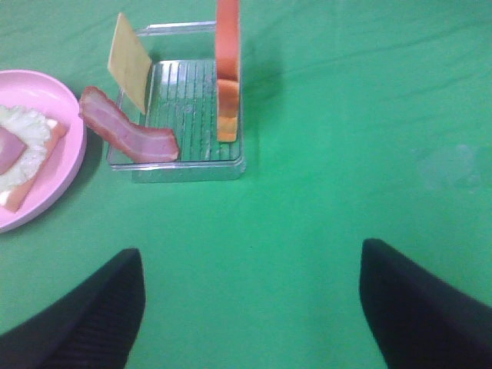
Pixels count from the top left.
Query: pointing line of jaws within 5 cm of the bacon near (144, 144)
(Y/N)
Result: N
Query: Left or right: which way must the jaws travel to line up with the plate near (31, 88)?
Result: Easy: left.
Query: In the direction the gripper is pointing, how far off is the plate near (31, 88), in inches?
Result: 14.6 in more.
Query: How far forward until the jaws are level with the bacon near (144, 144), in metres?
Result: I'd say 0.290 m.
